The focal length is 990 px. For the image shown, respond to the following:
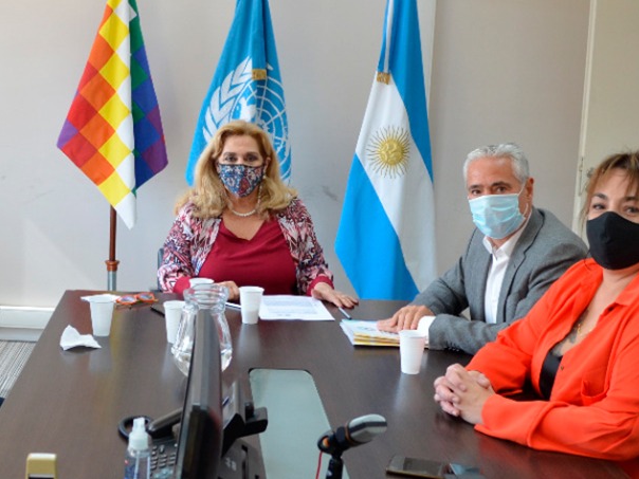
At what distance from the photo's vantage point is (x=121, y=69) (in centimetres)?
412

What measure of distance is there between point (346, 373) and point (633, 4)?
287 cm

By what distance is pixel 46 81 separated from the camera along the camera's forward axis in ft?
14.6

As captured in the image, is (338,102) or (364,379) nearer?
(364,379)

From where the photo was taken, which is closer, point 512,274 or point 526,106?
point 512,274

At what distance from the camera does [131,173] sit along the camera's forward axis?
416cm

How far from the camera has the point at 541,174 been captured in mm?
4710

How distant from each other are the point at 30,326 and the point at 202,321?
3638 mm

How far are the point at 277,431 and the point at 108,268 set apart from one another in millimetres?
2814

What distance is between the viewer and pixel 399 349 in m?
2.32

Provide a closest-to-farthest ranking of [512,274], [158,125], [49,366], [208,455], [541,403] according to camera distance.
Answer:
[208,455] → [541,403] → [49,366] → [512,274] → [158,125]

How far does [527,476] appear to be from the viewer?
5.16ft

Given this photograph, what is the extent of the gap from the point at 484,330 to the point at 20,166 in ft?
9.51

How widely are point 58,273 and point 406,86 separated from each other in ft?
6.09

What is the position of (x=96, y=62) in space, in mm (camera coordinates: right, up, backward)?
(-941, 750, -4108)

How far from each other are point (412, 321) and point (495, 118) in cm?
232

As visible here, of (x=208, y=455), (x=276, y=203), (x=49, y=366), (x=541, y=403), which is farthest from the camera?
(x=276, y=203)

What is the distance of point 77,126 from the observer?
4125 millimetres

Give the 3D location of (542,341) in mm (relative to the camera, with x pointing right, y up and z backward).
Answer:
(446, -205, -2066)

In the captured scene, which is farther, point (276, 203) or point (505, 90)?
point (505, 90)

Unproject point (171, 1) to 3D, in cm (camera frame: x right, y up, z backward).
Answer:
(-67, 108, -444)

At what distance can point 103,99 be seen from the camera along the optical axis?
4134 mm

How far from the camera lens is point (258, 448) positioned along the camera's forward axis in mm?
1637
